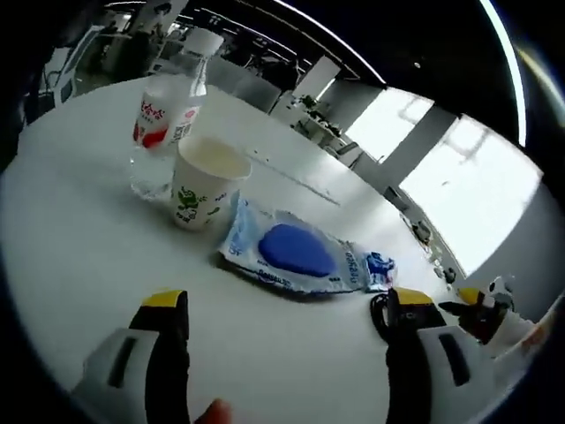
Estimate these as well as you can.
- Which one is closer to the lens, the spot at pixel <233, 89> or the spot at pixel <293, 277>, in this image? Reply in plain English.
- Closer: the spot at pixel <293, 277>
- The spot at pixel <294, 116>: less than 20ft from camera?
- Yes.
- Could you estimate how far the spot at pixel <416, 113> is from the camera? Roughly is fine. Reply in plain English.
- Looks like 8ft.
- Which one is deeper in the image, the spot at pixel <327, 270> or the spot at pixel <384, 155>? Reply in plain English.
- The spot at pixel <384, 155>.
